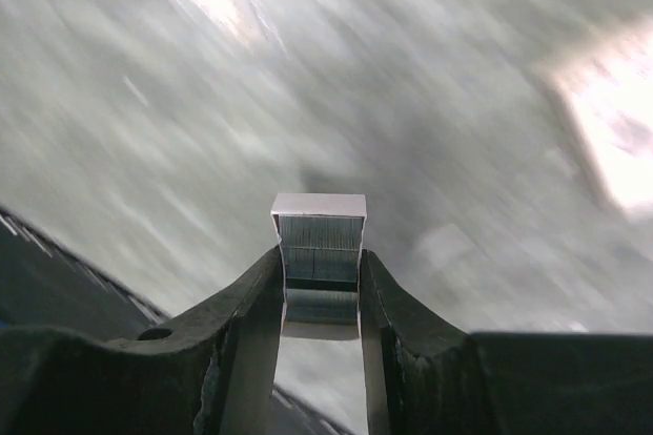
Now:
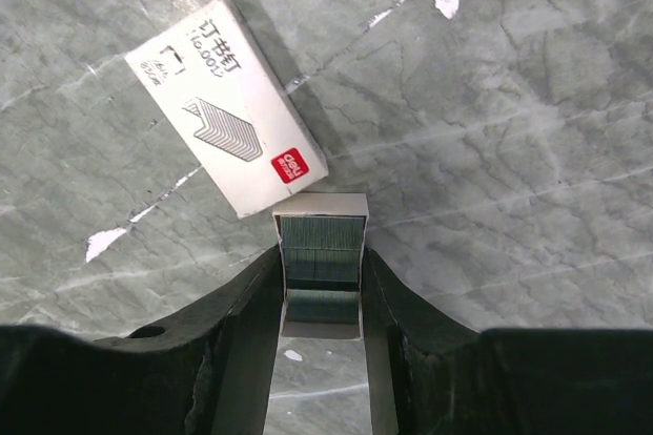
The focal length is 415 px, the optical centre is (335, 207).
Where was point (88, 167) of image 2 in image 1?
[455, 186]
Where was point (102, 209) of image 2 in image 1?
[455, 222]
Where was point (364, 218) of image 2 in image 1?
moved
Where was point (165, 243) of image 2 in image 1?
[504, 246]
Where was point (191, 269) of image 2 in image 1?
[520, 267]
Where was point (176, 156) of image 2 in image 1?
[540, 168]
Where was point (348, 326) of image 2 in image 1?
moved
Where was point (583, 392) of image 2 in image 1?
on the gripper
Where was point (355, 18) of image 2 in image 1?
out of view
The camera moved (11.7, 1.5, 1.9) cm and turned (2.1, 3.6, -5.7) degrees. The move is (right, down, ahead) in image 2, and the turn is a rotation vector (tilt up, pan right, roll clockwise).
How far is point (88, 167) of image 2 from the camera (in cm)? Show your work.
Same point in image 1: (455, 186)
Lens distortion: small
With the camera's turn undone = (455, 186) rotated by (-2.1, -3.6, 5.7) degrees = (428, 212)
Disparity in x = 428 − 88 = 340 px
Pixels from centre = 428 − 335 = 93 px
Depth = (focal length × move right − pixels from centre × move ahead) ÷ disparity = (415 × 11.7 − 93 × 1.9) ÷ 340 = (4855.5 − 176.7) ÷ 340 = 4678.8 ÷ 340 = 13.8 cm
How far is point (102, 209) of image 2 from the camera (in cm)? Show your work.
Same point in image 1: (455, 222)
Lens distortion: small
With the camera's turn undone = (455, 222) rotated by (-2.1, -3.6, 5.7) degrees = (425, 247)
Disparity in x = 425 − 102 = 323 px
Pixels from centre = 425 − 335 = 90 px
Depth = (focal length × move right − pixels from centre × move ahead) ÷ disparity = (415 × 11.7 − 90 × 1.9) ÷ 323 = (4855.5 − 171) ÷ 323 = 4684.5 ÷ 323 = 14.5 cm
